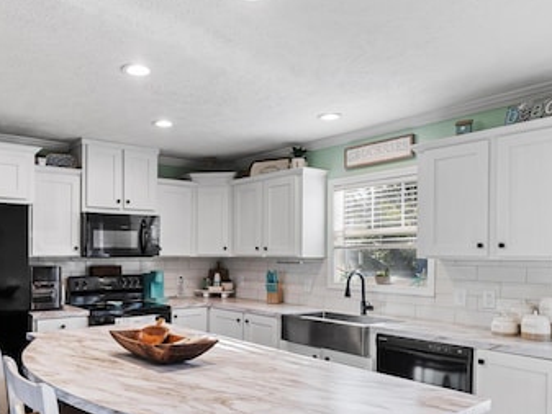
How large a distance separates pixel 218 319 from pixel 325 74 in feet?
8.30

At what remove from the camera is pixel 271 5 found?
227 cm

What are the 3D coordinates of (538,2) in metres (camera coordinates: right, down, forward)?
(1.04, -0.82, 2.35)

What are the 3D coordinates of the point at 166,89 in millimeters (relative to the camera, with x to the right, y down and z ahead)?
(-693, -725, 3263)

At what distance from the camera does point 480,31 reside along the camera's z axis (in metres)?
2.61

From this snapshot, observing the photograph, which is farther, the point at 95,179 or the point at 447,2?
the point at 95,179

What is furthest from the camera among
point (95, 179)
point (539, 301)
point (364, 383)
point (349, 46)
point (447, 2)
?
point (95, 179)

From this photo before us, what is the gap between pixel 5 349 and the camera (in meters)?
3.41

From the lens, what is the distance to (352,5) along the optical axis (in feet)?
7.56

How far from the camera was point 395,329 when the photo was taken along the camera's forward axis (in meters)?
3.39

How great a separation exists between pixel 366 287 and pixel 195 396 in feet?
9.65

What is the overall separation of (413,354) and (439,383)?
0.22 meters

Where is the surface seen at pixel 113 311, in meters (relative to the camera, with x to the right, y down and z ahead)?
(-1.35, 0.87, 4.14)

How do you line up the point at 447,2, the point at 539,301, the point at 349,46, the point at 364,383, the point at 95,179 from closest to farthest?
the point at 364,383 → the point at 447,2 → the point at 349,46 → the point at 539,301 → the point at 95,179

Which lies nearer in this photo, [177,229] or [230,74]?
[230,74]

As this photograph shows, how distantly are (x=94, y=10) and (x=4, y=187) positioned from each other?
82.8 inches

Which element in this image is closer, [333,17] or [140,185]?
[333,17]

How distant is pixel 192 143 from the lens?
4.80m

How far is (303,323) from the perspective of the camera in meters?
3.96

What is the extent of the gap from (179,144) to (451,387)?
3.08 m

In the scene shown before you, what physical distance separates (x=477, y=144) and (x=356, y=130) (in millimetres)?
1229

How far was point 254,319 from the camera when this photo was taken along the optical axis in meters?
4.36

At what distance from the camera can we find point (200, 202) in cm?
524
